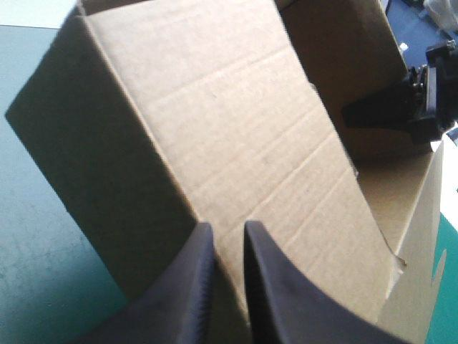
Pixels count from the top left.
alignment offset from the tool axis to the box at pixel (166,115) ... 2.3 cm to the left, 4.0 cm up.
the box at pixel (166,115) distance along gripper axis ... 2.2 cm.
